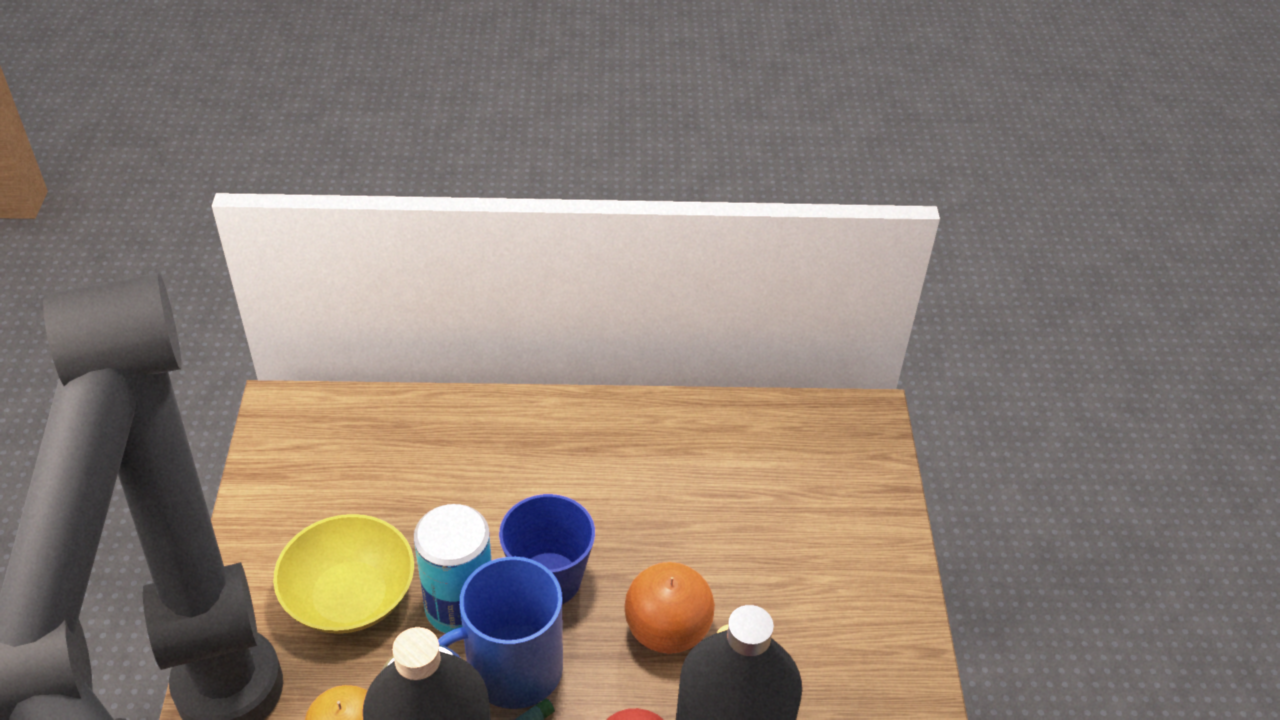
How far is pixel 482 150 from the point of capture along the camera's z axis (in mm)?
3195

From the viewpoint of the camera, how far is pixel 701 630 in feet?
3.947

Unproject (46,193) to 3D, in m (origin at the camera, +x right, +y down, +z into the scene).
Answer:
(-1.344, -0.377, 3.032)

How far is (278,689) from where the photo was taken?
1.185 meters

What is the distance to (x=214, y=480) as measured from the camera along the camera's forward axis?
98.46 inches

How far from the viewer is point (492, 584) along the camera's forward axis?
119.1 centimetres

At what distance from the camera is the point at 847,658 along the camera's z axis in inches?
48.88

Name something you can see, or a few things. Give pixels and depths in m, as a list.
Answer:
- bowl (344, 573): 1.283 m
- cup (551, 537): 1.294 m

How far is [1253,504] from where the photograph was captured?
8.327 feet

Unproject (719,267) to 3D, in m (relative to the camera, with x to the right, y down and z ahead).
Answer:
(0.084, -0.098, 1.419)

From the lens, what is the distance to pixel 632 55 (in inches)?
137.13

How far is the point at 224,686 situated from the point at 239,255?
0.469m

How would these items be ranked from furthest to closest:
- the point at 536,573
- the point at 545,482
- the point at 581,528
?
the point at 545,482 → the point at 581,528 → the point at 536,573

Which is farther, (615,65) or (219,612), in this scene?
(615,65)

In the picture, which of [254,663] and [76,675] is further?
[254,663]

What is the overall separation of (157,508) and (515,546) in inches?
14.30

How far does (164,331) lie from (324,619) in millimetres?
407

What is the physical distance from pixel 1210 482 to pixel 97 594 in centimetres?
206.0
